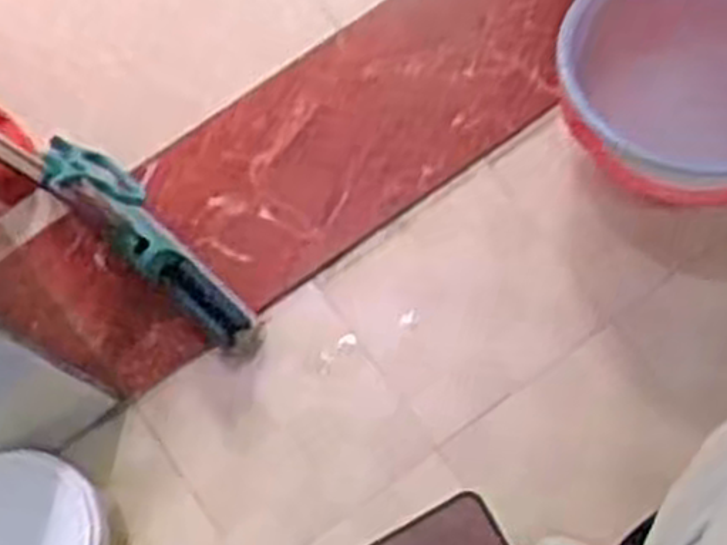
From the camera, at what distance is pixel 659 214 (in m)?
1.521

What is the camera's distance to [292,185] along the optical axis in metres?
1.703

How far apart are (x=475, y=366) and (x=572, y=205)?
26.1 cm

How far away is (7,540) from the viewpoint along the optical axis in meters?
1.415

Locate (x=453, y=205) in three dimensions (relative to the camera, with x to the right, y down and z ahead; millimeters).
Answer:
(128, -95, 1622)

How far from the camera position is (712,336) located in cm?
153.7

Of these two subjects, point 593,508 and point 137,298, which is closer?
point 593,508

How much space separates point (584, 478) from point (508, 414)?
0.134m

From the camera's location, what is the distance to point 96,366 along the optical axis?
5.183ft

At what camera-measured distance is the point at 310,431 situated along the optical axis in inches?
61.97

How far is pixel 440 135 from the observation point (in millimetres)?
1713

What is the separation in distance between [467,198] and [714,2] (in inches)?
17.09

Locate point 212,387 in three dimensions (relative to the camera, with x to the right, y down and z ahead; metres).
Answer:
(-0.208, 0.160, 1.584)

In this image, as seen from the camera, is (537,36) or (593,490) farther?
(537,36)

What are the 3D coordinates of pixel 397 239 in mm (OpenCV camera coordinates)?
(49, -47, 1636)

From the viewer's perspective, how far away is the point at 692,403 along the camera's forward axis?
153.2 cm

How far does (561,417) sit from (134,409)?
581mm

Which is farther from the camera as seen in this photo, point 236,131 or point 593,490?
point 236,131

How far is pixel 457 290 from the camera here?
1595mm

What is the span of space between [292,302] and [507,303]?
0.303m

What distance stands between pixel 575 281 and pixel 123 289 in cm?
64.3
